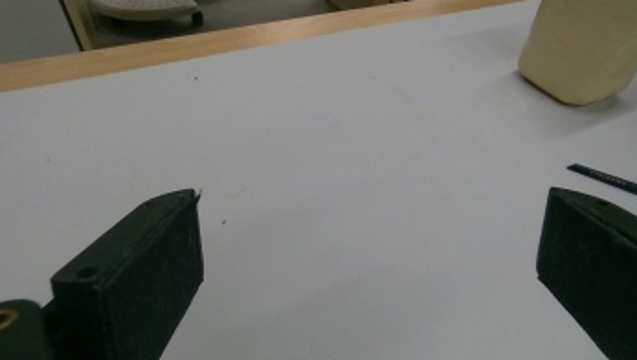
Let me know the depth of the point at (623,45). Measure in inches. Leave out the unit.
12.0
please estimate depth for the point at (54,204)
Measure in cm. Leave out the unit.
24.9
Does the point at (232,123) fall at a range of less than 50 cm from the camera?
Yes.
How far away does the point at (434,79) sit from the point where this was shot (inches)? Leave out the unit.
14.9
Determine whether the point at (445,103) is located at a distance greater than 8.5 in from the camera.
Yes.
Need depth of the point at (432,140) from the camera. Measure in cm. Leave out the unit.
31.1
